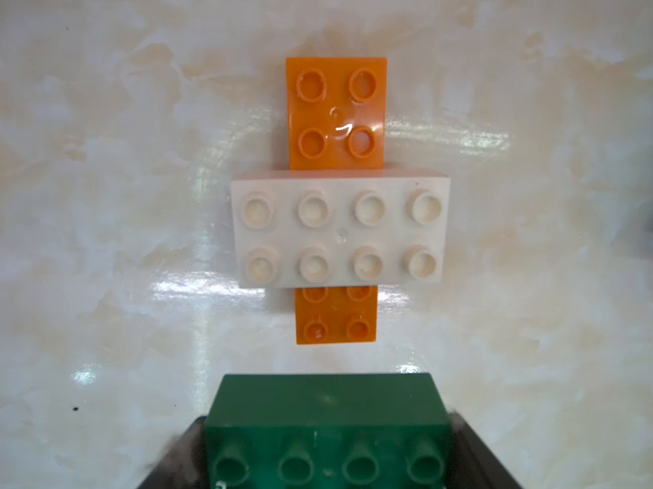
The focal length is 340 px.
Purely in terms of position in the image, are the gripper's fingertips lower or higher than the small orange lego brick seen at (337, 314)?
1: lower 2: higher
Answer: 1
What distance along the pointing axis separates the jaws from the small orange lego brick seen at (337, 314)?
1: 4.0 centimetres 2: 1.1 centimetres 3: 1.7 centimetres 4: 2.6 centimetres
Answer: 1
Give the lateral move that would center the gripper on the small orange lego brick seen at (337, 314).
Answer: Right by 0.5 centimetres.
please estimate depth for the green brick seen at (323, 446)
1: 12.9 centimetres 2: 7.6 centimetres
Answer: 2
